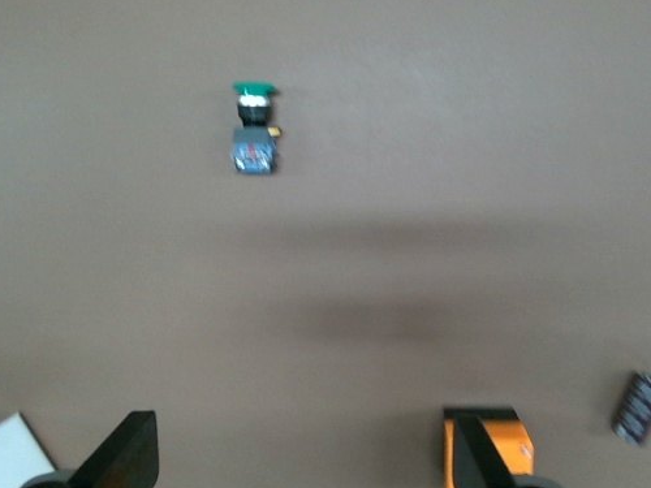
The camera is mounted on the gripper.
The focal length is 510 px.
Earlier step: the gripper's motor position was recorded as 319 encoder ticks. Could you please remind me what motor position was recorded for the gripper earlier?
The recorded motor position was 319 encoder ticks.
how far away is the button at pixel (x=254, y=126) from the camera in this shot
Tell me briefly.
Roughly 456mm.
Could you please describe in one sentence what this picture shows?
A slightly blurry view from above shows a plain grey-brown surface with a green-topped push button switch, an orange and black object, a white object at the lower left and a dark object at the right edge, with black gripper fingers at the bottom.
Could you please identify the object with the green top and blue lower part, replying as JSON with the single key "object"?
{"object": "push button switch"}
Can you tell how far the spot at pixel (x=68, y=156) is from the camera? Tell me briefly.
Approximately 502mm.
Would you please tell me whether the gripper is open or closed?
It is open.
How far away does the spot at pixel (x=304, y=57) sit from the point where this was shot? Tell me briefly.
It's roughly 459mm from the lens.
